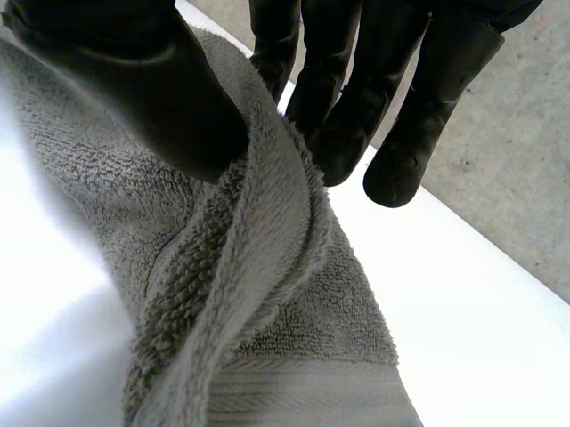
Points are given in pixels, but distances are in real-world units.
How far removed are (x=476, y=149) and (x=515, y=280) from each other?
0.216 metres

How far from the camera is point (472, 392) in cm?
34.8

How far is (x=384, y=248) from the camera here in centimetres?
42.9

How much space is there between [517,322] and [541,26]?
16.58 inches

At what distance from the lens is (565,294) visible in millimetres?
544

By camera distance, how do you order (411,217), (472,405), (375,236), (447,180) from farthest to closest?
(447,180)
(411,217)
(375,236)
(472,405)

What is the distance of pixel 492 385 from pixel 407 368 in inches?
4.76

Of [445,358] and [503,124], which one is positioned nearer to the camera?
[445,358]

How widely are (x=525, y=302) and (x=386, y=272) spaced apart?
25.6 centimetres

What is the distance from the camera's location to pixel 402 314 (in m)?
0.370

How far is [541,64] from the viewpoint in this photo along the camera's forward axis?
0.509m

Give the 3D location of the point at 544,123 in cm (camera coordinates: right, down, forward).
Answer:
(39.3, -13.1, 52.0)

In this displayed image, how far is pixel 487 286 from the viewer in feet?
1.584

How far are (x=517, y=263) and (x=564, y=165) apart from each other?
0.168 m

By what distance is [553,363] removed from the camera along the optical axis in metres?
0.436

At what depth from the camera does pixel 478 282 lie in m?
0.478

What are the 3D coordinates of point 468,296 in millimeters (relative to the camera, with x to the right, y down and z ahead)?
(239, 110, 446)

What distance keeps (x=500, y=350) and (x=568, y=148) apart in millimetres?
321

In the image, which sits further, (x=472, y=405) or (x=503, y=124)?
(x=503, y=124)

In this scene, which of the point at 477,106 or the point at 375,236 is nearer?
the point at 375,236

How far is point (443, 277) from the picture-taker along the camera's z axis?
44.6 cm

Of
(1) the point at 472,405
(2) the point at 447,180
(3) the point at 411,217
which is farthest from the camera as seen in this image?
(2) the point at 447,180

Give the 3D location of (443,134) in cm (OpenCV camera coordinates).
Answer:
(27.8, -13.0, 59.9)
